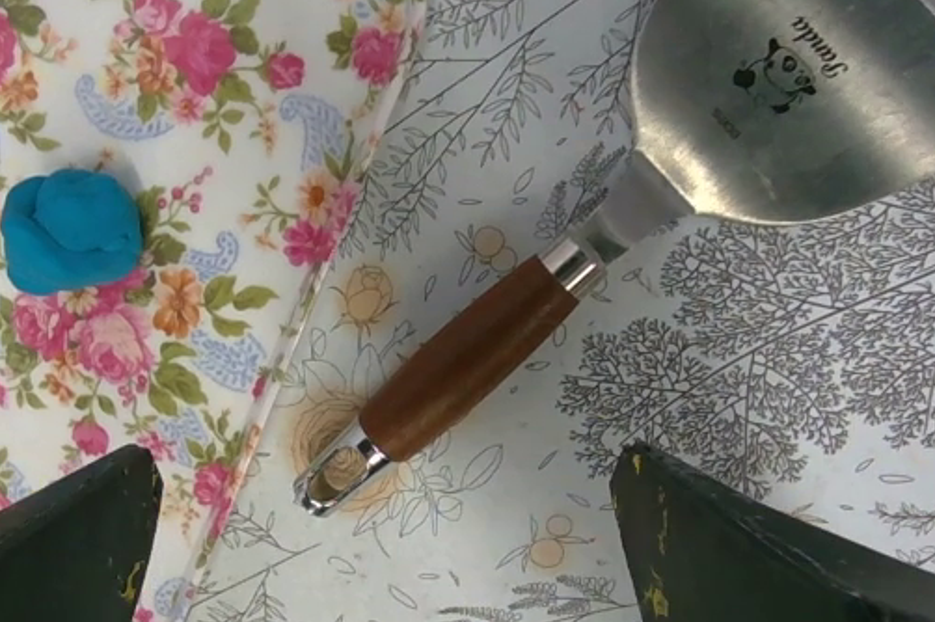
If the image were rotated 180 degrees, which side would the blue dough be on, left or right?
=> right
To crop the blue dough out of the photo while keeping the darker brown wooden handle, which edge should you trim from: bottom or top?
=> top
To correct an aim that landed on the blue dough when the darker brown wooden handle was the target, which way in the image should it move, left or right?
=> right
